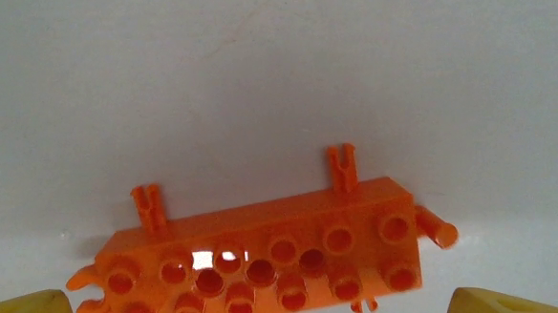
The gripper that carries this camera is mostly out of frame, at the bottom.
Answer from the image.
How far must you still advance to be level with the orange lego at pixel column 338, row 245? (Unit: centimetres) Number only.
1.9
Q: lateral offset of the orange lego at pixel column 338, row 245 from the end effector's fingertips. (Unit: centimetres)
2.3 right
